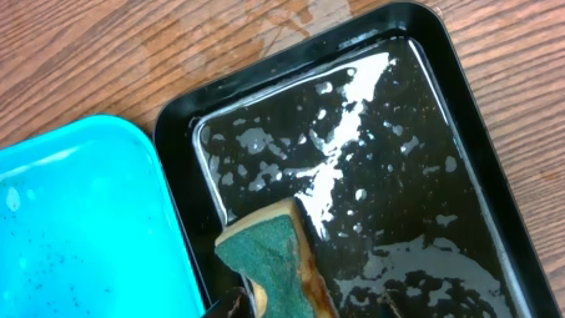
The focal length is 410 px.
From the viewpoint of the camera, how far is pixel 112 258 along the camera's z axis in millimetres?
309

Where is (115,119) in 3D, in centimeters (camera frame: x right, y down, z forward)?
(-11.6, -2.8, 29.2)

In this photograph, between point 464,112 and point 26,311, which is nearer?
point 464,112

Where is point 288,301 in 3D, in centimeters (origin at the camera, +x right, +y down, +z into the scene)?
(0.4, 8.8, 25.0)

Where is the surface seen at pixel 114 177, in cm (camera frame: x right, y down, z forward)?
(-12.4, 1.4, 30.9)

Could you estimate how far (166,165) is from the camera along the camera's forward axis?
280 millimetres

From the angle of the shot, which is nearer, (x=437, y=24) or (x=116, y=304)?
(x=437, y=24)

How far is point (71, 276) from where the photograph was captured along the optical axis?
31.8cm

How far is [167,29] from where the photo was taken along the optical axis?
0.304 metres

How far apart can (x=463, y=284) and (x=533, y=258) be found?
0.045m

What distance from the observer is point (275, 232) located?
24.9 cm

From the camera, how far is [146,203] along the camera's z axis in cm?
30.2

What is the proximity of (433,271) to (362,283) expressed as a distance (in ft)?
0.153

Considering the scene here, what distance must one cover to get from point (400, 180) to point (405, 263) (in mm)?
54

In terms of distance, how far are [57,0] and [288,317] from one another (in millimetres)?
296

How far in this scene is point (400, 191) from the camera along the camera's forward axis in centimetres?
25.8

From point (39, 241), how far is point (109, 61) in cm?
15.0

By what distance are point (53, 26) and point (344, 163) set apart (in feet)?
0.829

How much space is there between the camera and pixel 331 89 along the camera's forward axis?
0.882ft

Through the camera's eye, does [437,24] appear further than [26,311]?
No

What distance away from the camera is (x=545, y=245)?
237 millimetres
